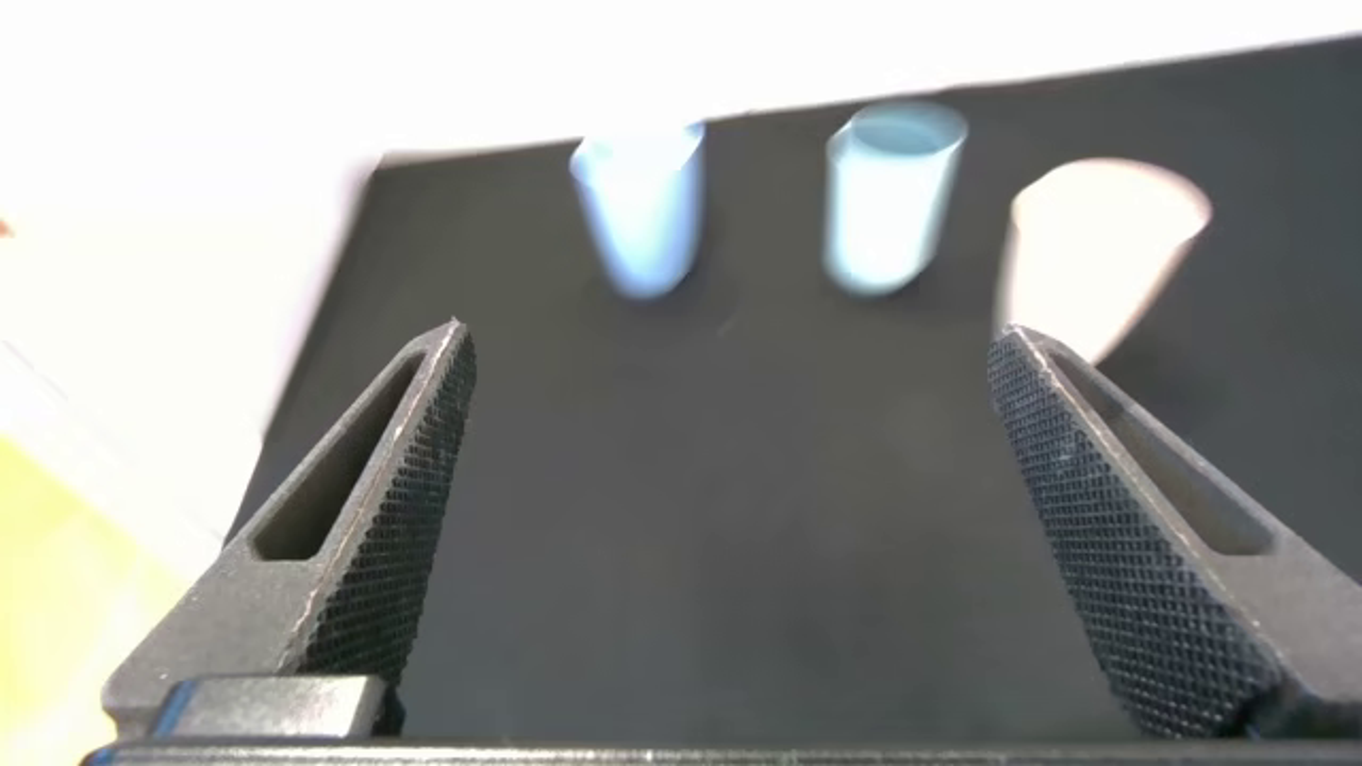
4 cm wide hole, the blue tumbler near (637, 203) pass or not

No.

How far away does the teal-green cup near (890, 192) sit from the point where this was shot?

About 41.5 cm.

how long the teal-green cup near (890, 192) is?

I make the teal-green cup near (890, 192) about 13.3 cm.

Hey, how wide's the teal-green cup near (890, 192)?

Probably around 7.9 cm.

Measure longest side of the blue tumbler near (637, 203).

12.0 cm.

